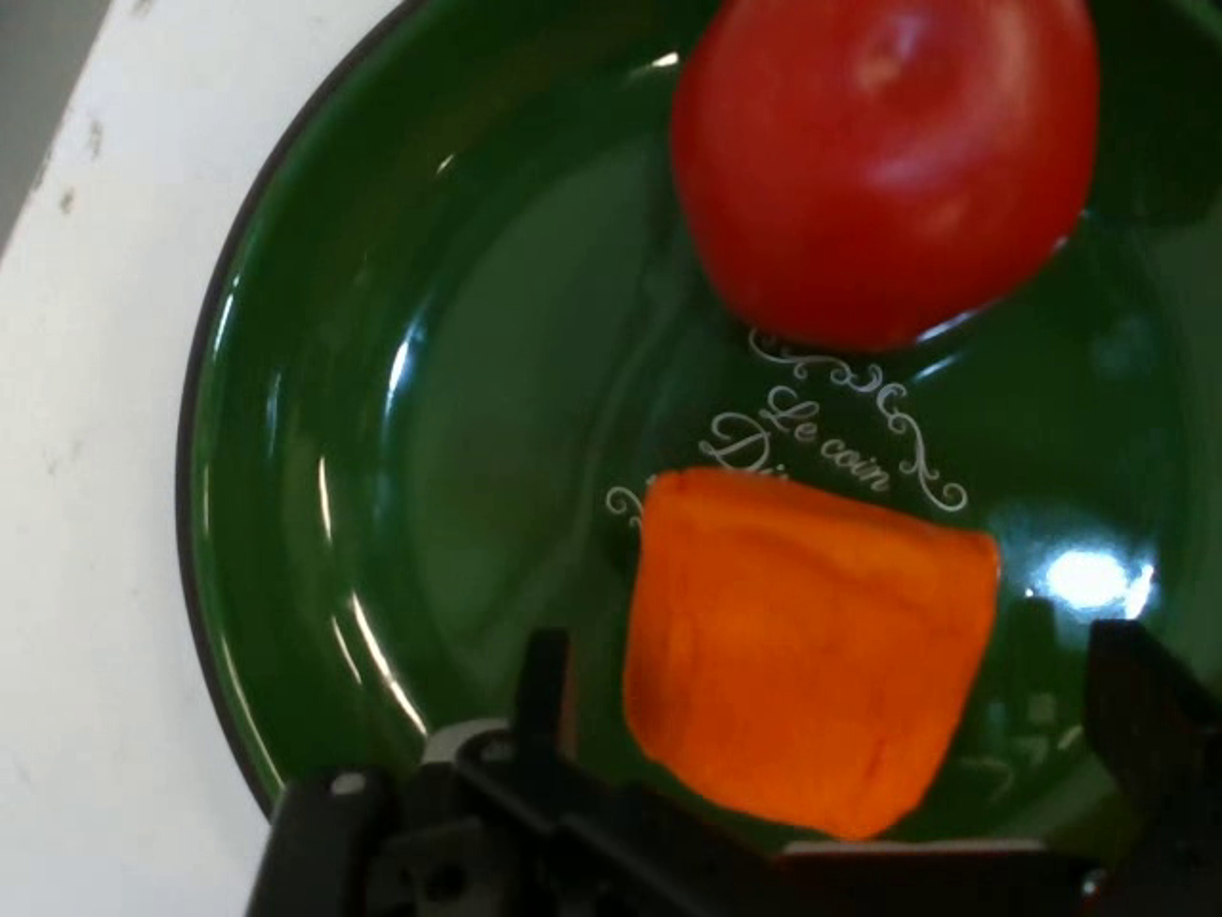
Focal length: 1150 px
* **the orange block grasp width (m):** 0.05
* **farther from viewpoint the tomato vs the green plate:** green plate
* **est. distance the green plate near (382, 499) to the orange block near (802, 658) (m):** 0.11
